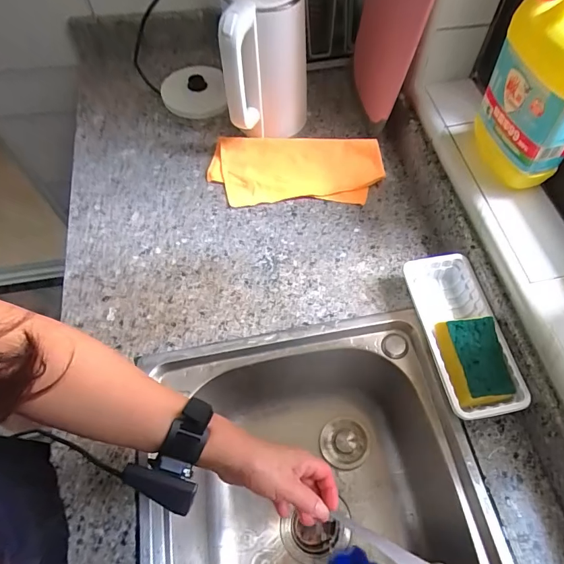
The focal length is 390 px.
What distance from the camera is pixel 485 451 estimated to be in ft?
1.472

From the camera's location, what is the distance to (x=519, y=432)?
45.8 cm

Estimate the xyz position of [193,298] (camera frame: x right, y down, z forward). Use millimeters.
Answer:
(-126, 26, 583)

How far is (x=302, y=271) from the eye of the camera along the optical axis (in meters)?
0.599

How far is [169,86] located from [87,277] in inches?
15.93

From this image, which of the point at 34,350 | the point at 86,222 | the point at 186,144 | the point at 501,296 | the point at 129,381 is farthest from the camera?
the point at 186,144

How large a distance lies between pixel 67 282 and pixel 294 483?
0.447 meters

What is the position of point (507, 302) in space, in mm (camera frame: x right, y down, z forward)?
(294, 27, 488)

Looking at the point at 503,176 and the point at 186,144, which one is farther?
the point at 186,144

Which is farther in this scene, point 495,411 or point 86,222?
point 86,222

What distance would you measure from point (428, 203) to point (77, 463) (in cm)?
61.4

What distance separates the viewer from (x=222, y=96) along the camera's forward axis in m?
0.777

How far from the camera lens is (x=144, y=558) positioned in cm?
41.4

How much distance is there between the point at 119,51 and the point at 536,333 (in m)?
0.887

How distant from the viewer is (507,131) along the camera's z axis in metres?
0.512

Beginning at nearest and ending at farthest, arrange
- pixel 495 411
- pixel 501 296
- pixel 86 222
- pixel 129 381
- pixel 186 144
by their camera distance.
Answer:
pixel 129 381
pixel 495 411
pixel 501 296
pixel 86 222
pixel 186 144

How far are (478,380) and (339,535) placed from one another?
295mm

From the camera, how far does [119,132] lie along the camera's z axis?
2.492ft

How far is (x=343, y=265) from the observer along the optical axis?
603 millimetres

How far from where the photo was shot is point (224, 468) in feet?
1.225

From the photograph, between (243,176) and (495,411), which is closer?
(495,411)

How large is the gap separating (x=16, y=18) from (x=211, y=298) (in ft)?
2.126

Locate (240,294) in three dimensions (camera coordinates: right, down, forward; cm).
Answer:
(-5.9, 2.2, 58.1)
